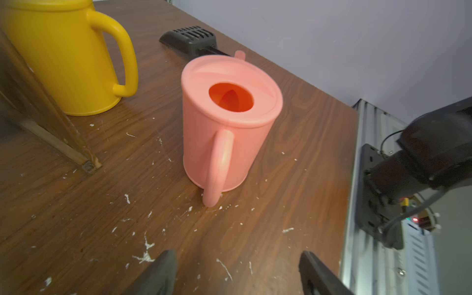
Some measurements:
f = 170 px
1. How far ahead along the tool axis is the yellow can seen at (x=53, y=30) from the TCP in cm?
13.4
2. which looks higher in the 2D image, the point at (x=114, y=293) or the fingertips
the fingertips
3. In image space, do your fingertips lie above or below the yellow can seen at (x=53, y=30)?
below
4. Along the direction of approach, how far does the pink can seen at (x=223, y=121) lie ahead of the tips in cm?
6.8
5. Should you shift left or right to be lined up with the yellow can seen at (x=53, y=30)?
left
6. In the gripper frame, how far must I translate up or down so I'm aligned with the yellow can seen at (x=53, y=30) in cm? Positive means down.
-12.1
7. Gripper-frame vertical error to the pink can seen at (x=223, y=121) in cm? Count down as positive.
-5.4
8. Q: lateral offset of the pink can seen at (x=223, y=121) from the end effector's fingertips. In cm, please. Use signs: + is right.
-1.0
